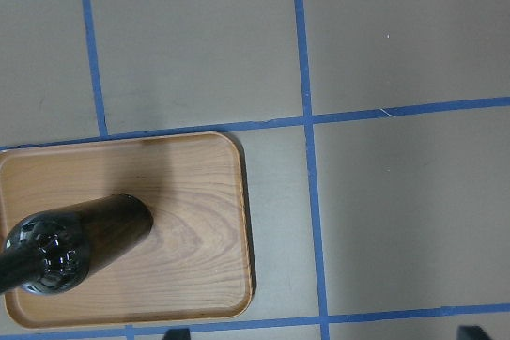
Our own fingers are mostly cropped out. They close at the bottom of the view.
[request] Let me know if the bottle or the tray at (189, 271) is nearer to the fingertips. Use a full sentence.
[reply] Out of the bottle and the tray, the TCP is closer to the bottle.
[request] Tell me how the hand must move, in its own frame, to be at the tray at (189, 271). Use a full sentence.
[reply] The hand-frame displacement from the fingertips to the tray at (189, 271) is 134 mm left, 93 mm down and 360 mm forward.
